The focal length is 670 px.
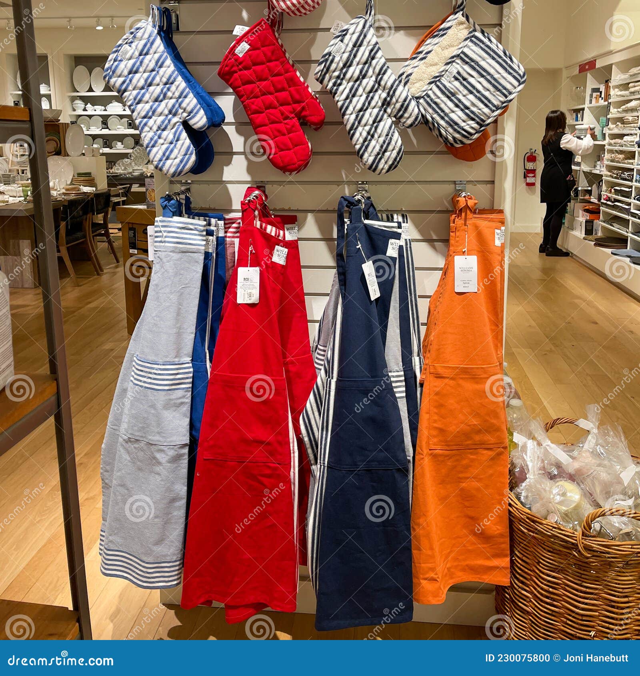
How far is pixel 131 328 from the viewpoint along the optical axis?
5.54m

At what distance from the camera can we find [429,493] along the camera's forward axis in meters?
1.90

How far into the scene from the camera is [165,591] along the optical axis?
2.30 m

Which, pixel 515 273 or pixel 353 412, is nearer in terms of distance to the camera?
pixel 353 412

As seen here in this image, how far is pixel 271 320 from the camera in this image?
1859 millimetres

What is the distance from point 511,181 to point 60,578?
81.3 inches

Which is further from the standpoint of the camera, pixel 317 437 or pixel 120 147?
pixel 120 147

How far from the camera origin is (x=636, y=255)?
6.91 metres

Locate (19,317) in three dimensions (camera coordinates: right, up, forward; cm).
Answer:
(-268, 18, 600)

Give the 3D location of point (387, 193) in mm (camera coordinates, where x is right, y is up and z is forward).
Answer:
(218, 471, 2182)

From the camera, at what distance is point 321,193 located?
2.20 m

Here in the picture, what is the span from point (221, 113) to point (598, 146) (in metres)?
8.25

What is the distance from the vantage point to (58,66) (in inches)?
489

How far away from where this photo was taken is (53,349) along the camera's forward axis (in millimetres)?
1158

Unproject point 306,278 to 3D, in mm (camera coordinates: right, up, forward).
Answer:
(-47, 201, 2268)

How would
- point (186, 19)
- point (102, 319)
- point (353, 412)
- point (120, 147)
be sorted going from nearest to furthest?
point (353, 412), point (186, 19), point (102, 319), point (120, 147)

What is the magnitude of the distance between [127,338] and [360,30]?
13.2 ft

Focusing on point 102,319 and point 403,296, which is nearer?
point 403,296

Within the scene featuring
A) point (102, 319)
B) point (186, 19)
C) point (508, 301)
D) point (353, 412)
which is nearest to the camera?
point (353, 412)

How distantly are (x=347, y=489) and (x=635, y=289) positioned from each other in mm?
5777

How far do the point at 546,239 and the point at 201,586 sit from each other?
848 cm

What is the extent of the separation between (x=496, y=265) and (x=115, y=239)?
9.53m

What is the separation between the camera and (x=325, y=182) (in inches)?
86.3
